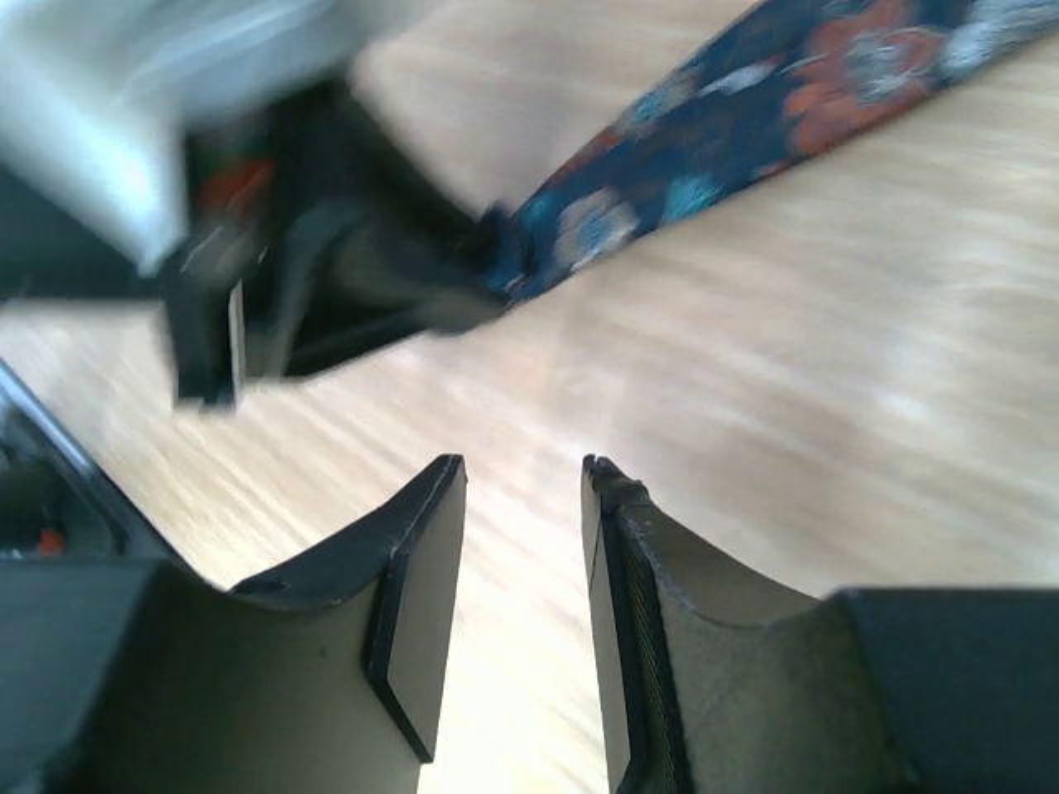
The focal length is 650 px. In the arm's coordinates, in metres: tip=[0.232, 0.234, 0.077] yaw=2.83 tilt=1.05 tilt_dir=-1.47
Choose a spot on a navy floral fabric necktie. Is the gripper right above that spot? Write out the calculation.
Navy floral fabric necktie: pixel (806, 73)
Spot straight below the gripper: (642, 461)
Offset right in the image: about 0.053 m
Offset up in the image: about 0.102 m
Image right, in the arm's axes = (cos(yaw), sin(yaw)) = (cos(2.83), sin(2.83)) = (-0.952, 0.307)
Image up, in the arm's axes = (-sin(yaw), cos(yaw)) = (-0.307, -0.952)
Move = offset right * image right + offset up * image up = 0.053 * (-0.952, 0.307) + 0.102 * (-0.307, -0.952) = (-0.082, -0.081) m
Goal = tip + move = (0.232, 0.234) + (-0.082, -0.081) = (0.150, 0.153) m
Length of the move = sqrt((-0.082)^2 + (-0.081)^2) = 0.115 m
Lined up (within 0.02 m)? 0.115 >= 0.02, so no
